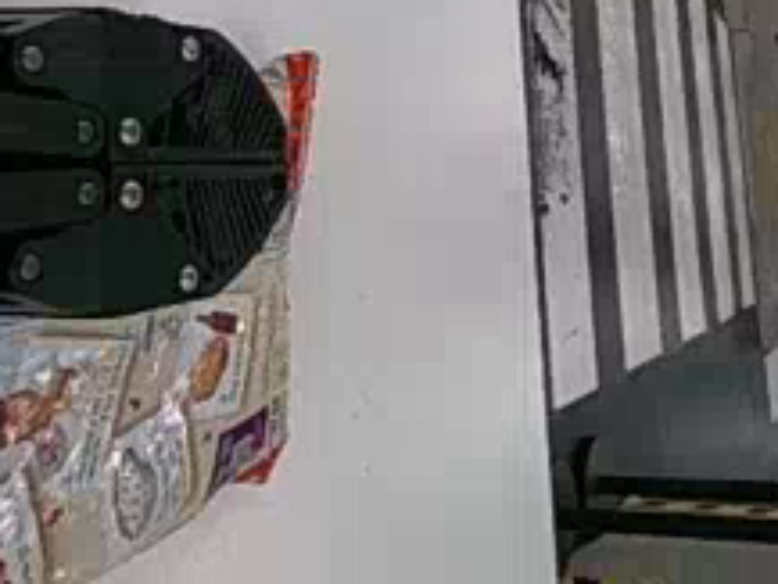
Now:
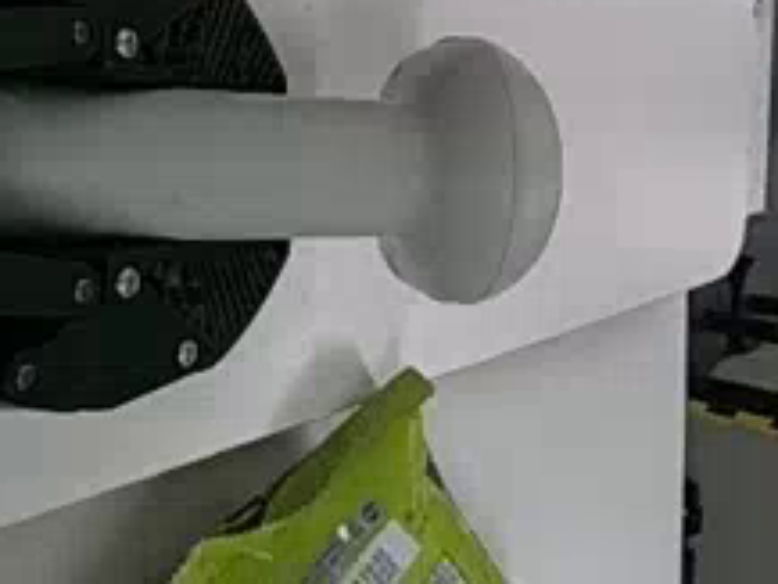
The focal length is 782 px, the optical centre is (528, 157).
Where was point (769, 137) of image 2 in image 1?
[593, 313]
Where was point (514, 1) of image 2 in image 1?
[307, 542]
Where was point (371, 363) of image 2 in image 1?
out of view
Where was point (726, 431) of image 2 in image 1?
out of view
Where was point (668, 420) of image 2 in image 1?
out of view
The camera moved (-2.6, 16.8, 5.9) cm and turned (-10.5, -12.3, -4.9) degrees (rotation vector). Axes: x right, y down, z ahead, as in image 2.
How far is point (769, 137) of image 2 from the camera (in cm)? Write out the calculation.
Match in image 1: (593, 313)
Lens distortion: small
With the camera's turn undone = (593, 313) rotated by (10.5, 12.3, 4.9) degrees = (757, 183)
Disparity in y = 183 − 137 = 46 px
Pixels from centre = 183 − 157 = 26 px
Depth = (focal length × move down − pixels from centre × move ahead) ÷ disparity = (782 × 16.8 − 26 × 5.9) ÷ 46 = (13137.6 − 153.4) ÷ 46 = 12984.2 ÷ 46 = 282.3 cm
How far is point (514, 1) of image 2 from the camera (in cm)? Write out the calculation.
Match in image 1: (307, 542)
Lens distortion: small
With the camera's turn undone = (307, 542) rotated by (10.5, 12.3, 4.9) degrees = (466, 355)
Disparity in y = 355 − 1 = 354 px
Pixels from centre = 355 − 157 = 198 px
Depth = (focal length × move down − pixels from centre × move ahead) ÷ disparity = (782 × 16.8 − 198 × 5.9) ÷ 354 = (13137.6 − 1168.2) ÷ 354 = 11969.4 ÷ 354 = 33.8 cm
